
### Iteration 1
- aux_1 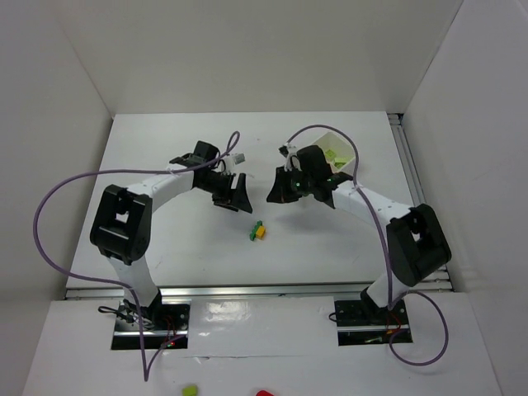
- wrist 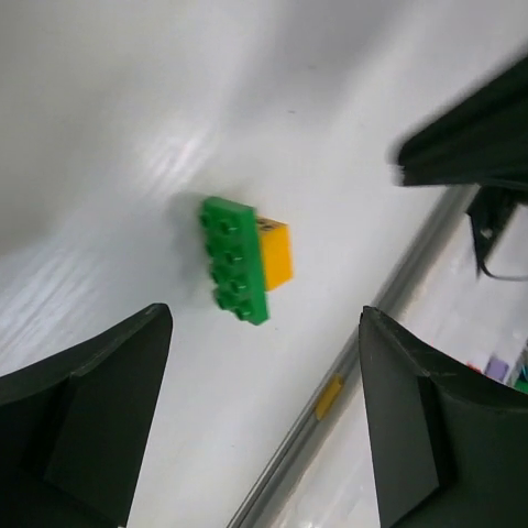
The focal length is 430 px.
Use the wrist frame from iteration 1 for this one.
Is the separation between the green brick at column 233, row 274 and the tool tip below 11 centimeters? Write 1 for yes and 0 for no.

1

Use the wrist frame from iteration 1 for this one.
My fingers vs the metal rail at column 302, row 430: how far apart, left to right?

Right 2.8 centimeters


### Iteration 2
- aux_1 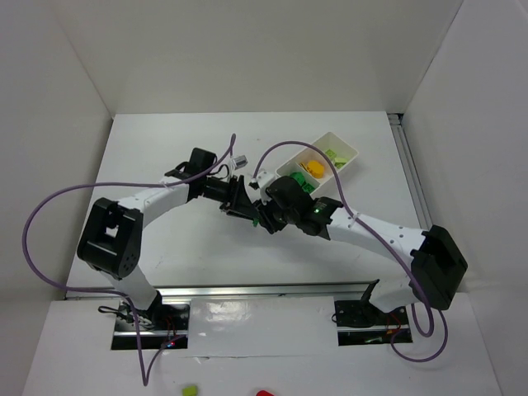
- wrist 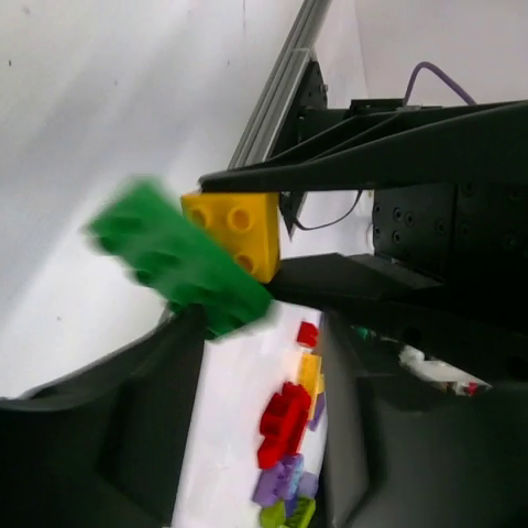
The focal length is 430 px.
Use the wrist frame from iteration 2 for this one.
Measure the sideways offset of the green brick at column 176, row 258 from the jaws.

Left 2.7 centimeters

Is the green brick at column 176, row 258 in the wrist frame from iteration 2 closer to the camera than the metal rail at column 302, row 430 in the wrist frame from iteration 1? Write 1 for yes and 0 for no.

1

